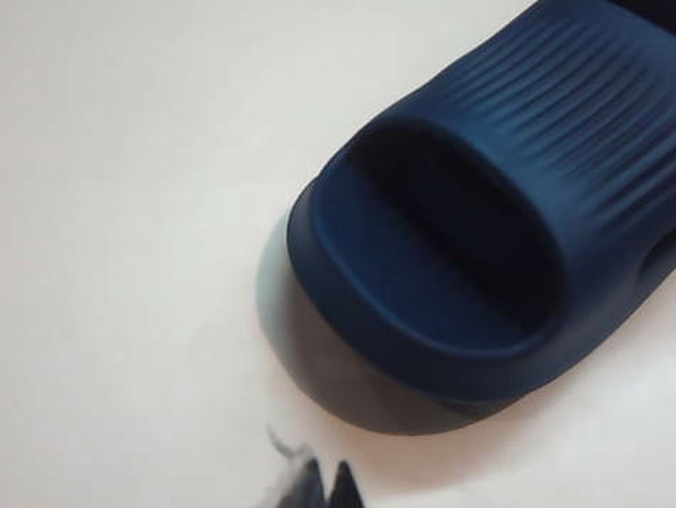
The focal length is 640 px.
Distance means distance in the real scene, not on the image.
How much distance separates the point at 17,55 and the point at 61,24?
0.094ft

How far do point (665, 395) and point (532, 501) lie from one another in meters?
0.065

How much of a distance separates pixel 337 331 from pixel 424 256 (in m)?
0.041

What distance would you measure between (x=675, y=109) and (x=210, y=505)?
176 millimetres

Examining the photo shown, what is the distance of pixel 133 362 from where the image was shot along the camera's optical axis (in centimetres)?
19.3

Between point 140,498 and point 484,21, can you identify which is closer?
point 140,498

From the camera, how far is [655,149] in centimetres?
18.8

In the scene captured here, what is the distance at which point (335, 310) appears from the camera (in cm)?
17.9

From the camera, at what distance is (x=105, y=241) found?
22.0cm

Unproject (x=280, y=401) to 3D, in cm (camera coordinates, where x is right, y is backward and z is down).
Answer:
(-1.7, -19.1, 4.3)

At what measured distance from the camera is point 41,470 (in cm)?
17.1

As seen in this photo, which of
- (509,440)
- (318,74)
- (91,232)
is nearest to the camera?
(509,440)

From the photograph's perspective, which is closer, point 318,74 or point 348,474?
point 348,474

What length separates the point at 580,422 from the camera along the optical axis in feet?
0.651

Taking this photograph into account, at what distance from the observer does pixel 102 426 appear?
0.180m

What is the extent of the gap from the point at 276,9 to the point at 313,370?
0.207 meters

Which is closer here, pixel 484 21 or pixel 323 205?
pixel 323 205

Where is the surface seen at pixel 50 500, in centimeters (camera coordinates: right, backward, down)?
(-7.0, -16.6, 6.0)

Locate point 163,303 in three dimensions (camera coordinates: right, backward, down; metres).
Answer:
(-0.055, -0.208, 0.015)

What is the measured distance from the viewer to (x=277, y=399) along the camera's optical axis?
0.192 metres

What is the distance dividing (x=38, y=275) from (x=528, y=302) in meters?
0.151

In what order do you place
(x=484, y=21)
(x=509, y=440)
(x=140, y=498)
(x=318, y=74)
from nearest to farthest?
(x=140, y=498) → (x=509, y=440) → (x=318, y=74) → (x=484, y=21)

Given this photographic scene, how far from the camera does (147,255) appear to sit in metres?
0.219
